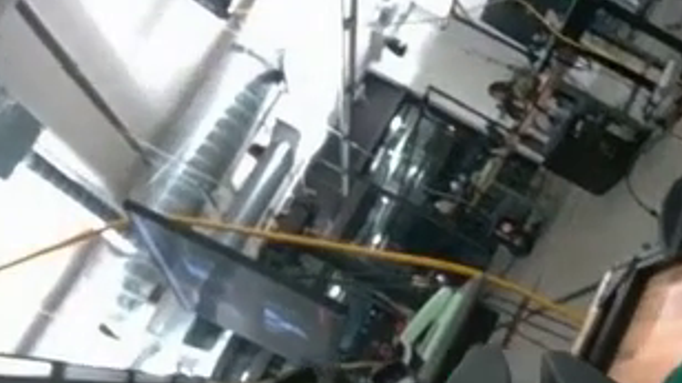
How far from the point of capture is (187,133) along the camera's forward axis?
4.416 metres

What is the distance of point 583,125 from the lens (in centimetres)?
448.9

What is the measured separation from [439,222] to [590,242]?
3.199 ft

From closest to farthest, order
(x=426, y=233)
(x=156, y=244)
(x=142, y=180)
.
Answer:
1. (x=156, y=244)
2. (x=142, y=180)
3. (x=426, y=233)

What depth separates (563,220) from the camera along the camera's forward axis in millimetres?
5031

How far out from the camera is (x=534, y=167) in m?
4.698

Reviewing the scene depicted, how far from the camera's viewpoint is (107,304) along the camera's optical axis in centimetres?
425.5

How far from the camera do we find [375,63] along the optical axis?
4.644 m

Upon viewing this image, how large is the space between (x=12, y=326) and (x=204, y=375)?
49.49 inches

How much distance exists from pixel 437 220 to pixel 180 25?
1913mm

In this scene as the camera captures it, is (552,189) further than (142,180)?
Yes

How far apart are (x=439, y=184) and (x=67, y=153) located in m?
2.224

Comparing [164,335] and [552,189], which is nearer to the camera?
[164,335]

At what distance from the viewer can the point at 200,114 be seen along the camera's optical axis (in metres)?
4.449

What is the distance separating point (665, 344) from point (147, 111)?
3.792 m

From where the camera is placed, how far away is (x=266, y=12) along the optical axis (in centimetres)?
463.1

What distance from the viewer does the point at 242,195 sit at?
459.0 cm

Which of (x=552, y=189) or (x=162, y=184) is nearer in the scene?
(x=162, y=184)

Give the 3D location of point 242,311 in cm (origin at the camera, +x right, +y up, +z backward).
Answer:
(-17.8, -22.2, -135.7)

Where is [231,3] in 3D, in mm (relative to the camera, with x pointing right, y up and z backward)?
(-577, 1019, -4168)

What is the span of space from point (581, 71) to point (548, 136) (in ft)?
1.466

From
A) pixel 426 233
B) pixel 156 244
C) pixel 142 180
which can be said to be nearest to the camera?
pixel 156 244

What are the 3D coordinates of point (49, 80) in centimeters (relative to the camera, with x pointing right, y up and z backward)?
(-121.1, 45.8, -329.2)
